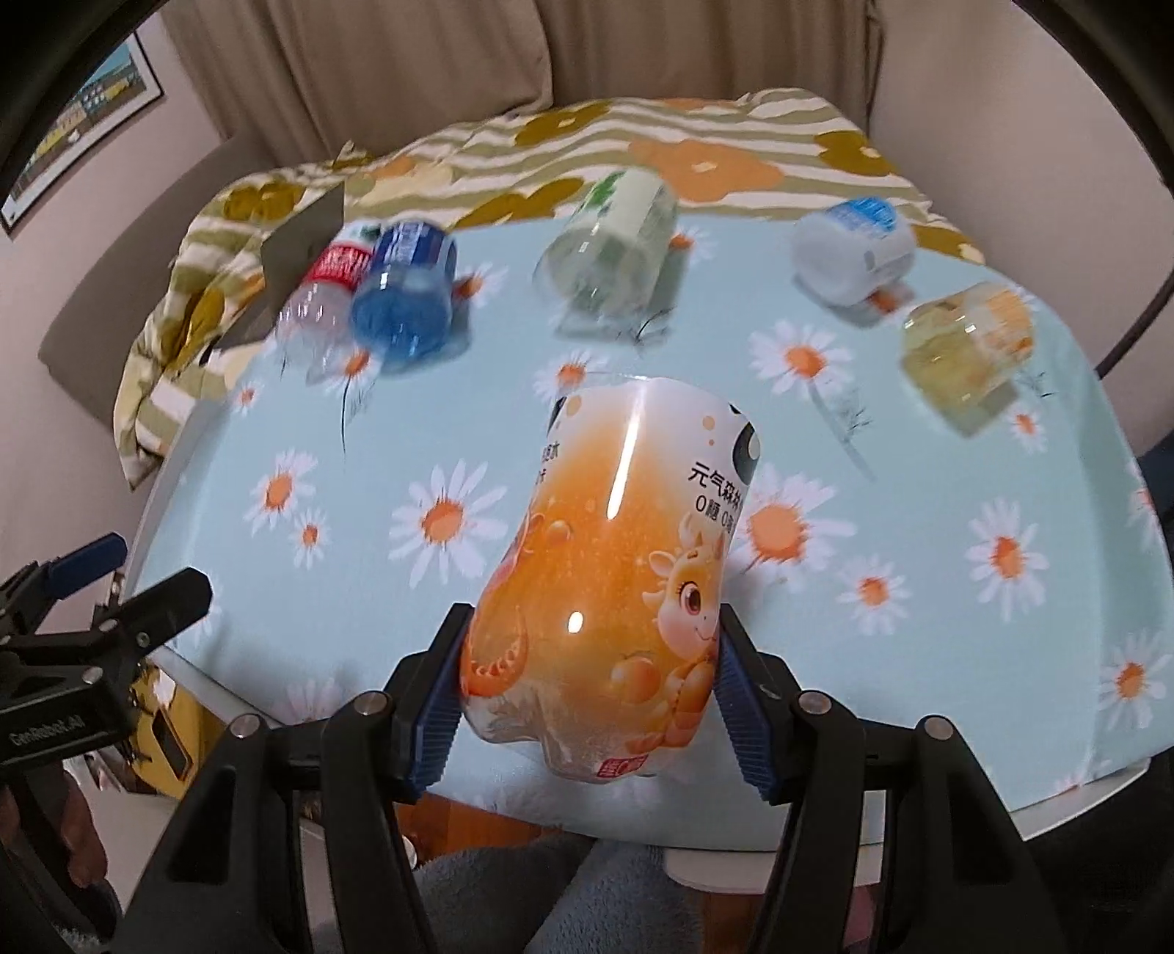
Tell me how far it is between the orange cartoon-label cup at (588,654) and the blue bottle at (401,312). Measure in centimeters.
23.2 centimetres.
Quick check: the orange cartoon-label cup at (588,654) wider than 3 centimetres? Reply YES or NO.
YES.
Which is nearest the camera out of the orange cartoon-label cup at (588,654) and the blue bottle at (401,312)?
The orange cartoon-label cup.
